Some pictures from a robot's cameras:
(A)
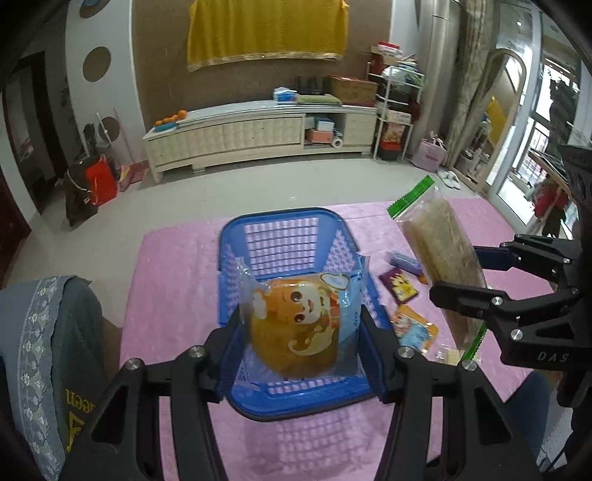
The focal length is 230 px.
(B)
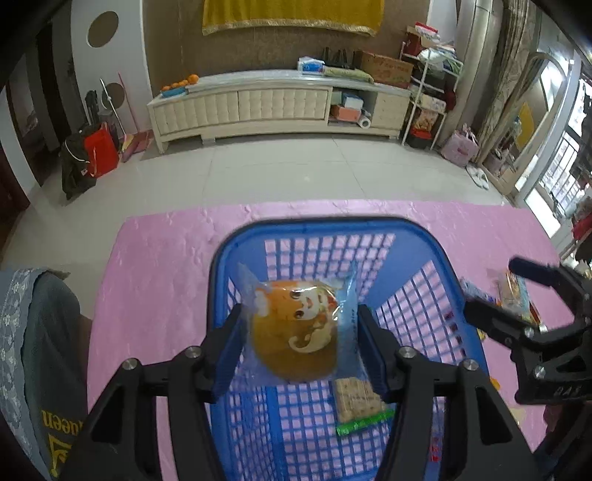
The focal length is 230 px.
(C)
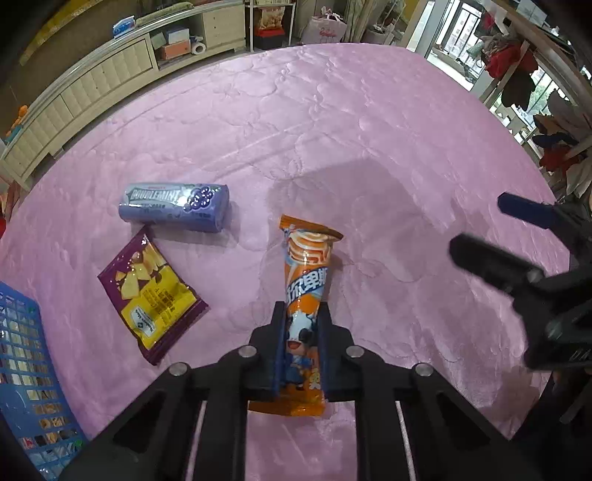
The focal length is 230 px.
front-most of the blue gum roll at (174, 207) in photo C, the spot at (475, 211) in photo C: the blue gum roll at (174, 207) in photo C
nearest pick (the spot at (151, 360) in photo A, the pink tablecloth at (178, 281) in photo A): the spot at (151, 360) in photo A
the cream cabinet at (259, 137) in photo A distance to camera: 140 centimeters
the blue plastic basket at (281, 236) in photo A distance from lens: 35 centimeters
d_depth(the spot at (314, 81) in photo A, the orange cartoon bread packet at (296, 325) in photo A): 132 centimeters
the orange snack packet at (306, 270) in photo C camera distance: 11 centimeters
